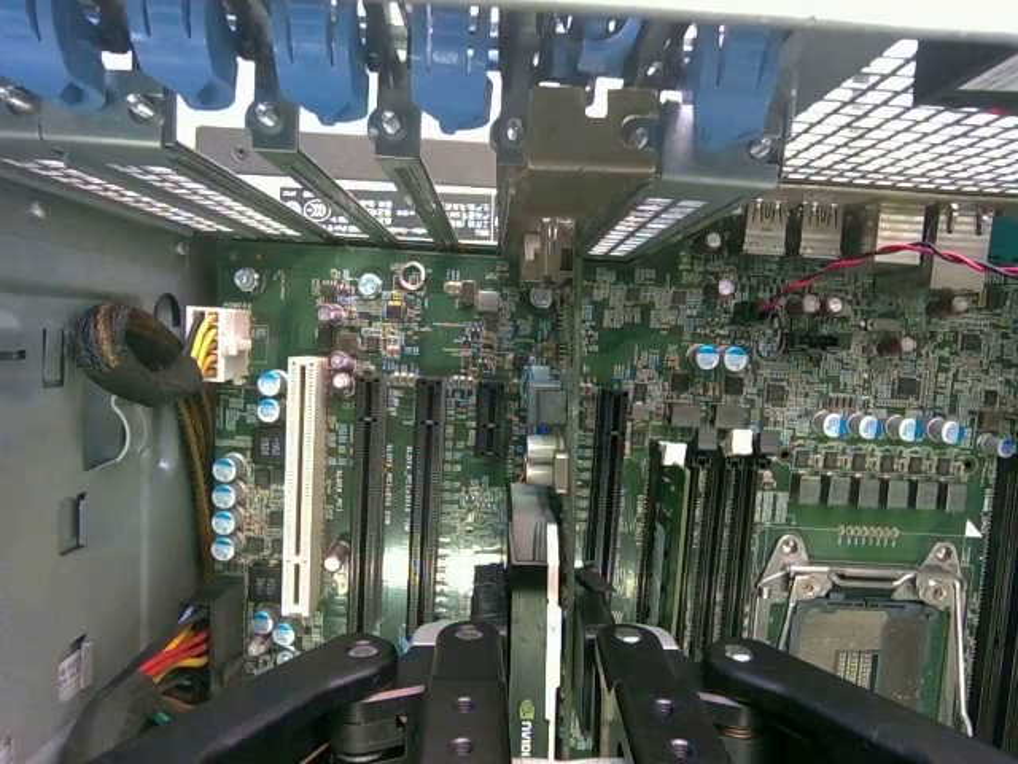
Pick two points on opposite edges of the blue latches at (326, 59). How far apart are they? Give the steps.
True size ≈ 1.2 cm
Edges: (277, 66), (363, 55)
Size in pixels = sqrt((363 - 277)^2 + (66 - 55)^2) = 87 px
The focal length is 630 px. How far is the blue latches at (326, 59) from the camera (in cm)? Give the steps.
Depth = focal length * true size / size in pixels = 630 * 1.2 / 87 = 8.7 cm
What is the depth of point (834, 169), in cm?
16.2
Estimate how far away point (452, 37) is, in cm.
8.7
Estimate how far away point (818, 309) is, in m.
0.208
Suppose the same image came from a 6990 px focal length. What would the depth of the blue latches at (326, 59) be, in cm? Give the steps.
Depth = focal length * true size / size in pixels = 6990 * 1.2 / 87 = 96.4 cm
